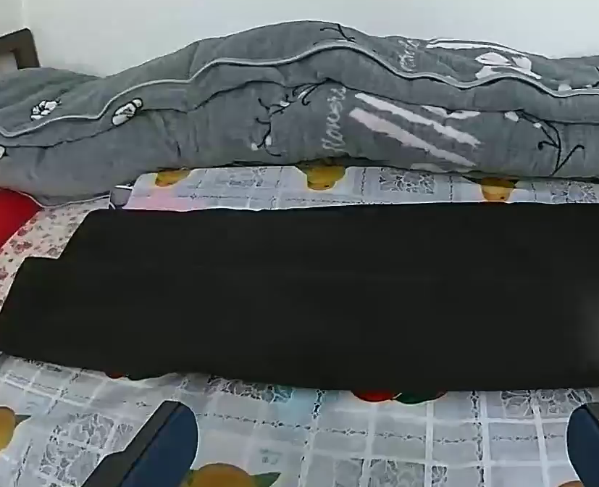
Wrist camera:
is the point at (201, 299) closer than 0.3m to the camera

No

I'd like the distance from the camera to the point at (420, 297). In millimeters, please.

~372mm

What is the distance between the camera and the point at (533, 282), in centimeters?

~36.5cm

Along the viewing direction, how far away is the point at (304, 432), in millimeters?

~304mm

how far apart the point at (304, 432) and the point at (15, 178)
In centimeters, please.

~68.1cm

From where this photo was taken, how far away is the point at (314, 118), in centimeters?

~60.6cm

